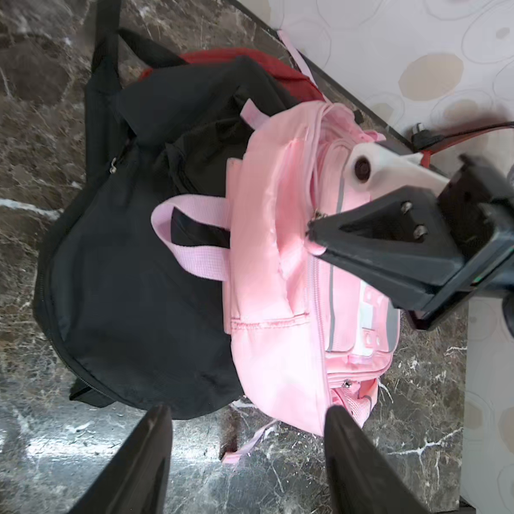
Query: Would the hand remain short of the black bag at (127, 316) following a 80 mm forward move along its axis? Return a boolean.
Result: true
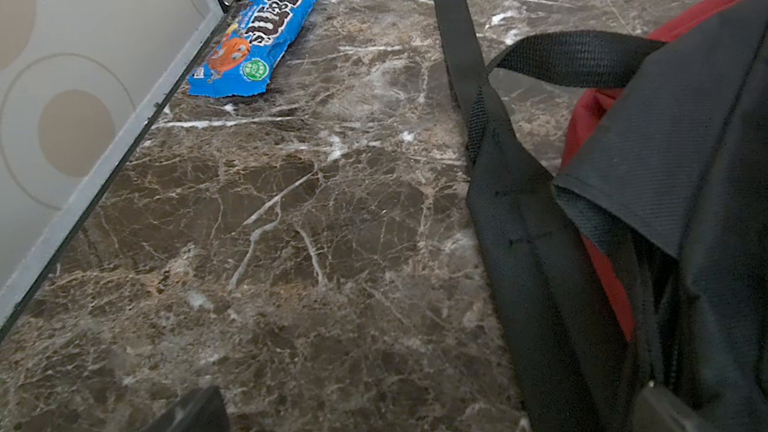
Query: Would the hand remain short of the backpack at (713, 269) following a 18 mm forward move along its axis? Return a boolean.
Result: true
